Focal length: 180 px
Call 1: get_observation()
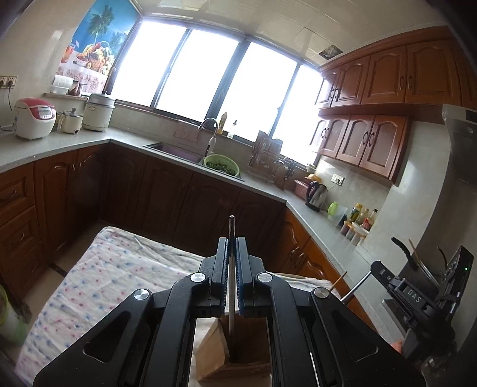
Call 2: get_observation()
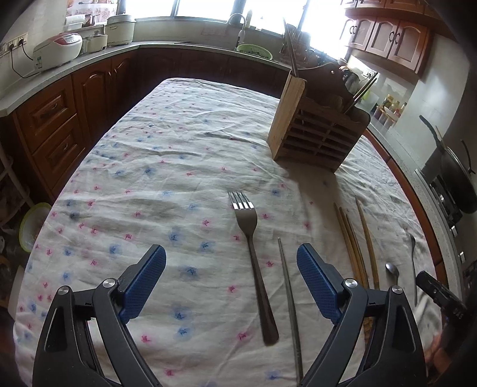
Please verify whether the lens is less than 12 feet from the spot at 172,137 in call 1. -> Yes.
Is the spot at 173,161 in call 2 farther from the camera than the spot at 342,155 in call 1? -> No.
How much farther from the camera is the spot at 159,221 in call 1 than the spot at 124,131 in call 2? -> 3.6 feet.
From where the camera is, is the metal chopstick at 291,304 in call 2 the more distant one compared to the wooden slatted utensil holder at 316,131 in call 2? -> No.
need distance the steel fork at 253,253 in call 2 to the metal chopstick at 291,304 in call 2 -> 0.2 feet.
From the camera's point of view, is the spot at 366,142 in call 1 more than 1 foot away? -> Yes.
